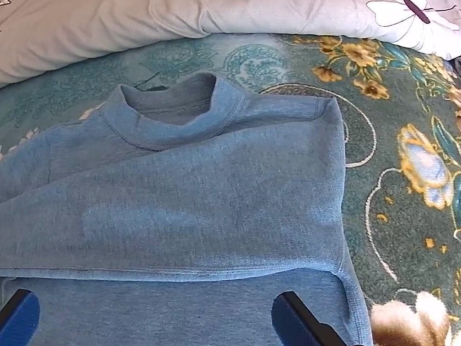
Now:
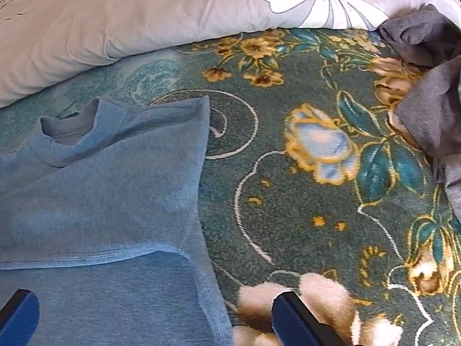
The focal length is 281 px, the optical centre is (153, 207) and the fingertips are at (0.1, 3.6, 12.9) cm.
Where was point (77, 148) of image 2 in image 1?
[184, 130]
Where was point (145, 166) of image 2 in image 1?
[283, 166]
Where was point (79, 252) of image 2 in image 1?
[201, 265]
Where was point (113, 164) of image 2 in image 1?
[234, 157]
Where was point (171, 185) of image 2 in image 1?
[323, 194]
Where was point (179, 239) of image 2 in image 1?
[339, 257]
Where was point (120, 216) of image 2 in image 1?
[256, 223]
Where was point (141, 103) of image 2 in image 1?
[250, 89]
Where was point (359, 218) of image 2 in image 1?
[454, 243]
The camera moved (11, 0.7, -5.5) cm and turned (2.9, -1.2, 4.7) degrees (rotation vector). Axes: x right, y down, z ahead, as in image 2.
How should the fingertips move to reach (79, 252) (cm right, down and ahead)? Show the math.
In image 1: (201, 265)
Lens distortion: small
Without the rotation = (201, 265) rotated by (-2.9, 1.2, -4.7) degrees = (213, 276)
Parallax in x = 213 - 79 = 134 px
Pixels from centre = 213 - 153 = 60 px
Depth = (focal length * move right - pixels from centre * move ahead) / parallax = (281 * 11 - 60 * (-5.5)) / 134 = (3091 - (-330)) / 134 = 3421 / 134 = 25.5 cm
Right of the camera: about -6.9 cm
Down from the camera: about 4.2 cm
Offset = (right, down, depth) - fingertips = (-6.9, 4.2, 25.5) - (0.1, 3.6, 12.9) = (-7.0, 0.6, 12.6) cm
Would the fingertips close on that exact spot? no
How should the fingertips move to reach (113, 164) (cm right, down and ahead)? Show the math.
In image 1: (234, 157)
Lens distortion: small
Without the rotation = (234, 157) rotated by (-2.9, 1.2, -4.7) degrees = (236, 165)
Parallax in x = 236 - 113 = 123 px
Pixels from centre = 236 - 153 = 83 px
Depth = (focal length * move right - pixels from centre * move ahead) / parallax = (281 * 11 - 83 * (-5.5)) / 123 = (3091 - (-456.5)) / 123 = 3547.5 / 123 = 28.8 cm
Right of the camera = (x - centre x) * depth / focal length = (113 - 153) * 28.8 / 281 = -4.1 cm
Down from the camera = (y - centre y) * depth / focal length = (164 - 207) * 28.8 / 281 = -4.4 cm
Offset = (right, down, depth) - fingertips = (-4.1, -4.4, 28.8) - (0.1, 3.6, 12.9) = (-4.2, -8.0, 15.9) cm
Would the fingertips close on that exact spot? no
